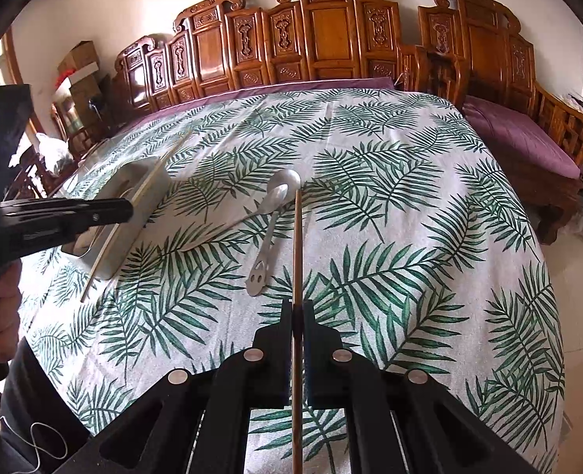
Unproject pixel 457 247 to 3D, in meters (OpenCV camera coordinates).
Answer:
(0.167, 0.008, 0.203)

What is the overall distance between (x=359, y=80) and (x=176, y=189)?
1.022 m

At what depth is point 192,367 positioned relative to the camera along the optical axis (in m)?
0.173

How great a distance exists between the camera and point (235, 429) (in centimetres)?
4.7

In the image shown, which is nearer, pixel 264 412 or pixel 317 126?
pixel 264 412

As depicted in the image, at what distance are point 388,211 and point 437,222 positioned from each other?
57 mm

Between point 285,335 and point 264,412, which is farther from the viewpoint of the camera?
point 264,412

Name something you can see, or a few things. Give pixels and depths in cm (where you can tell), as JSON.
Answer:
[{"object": "table", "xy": [416, 218], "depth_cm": 23.6}, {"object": "tray", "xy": [144, 179], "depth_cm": 30.6}, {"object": "darker brown chopstick", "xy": [297, 249]}]

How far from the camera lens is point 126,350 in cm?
18.8

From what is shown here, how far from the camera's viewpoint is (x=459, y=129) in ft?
1.187

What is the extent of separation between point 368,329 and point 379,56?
1.251 metres

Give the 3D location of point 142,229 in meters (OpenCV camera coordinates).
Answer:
(-0.218, -0.013, 0.307)

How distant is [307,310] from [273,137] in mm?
366

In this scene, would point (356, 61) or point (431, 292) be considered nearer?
point (431, 292)

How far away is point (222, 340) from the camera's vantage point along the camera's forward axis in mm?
187

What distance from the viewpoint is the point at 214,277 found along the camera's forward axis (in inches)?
9.11

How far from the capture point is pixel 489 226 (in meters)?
0.211

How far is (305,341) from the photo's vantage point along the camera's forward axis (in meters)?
0.088
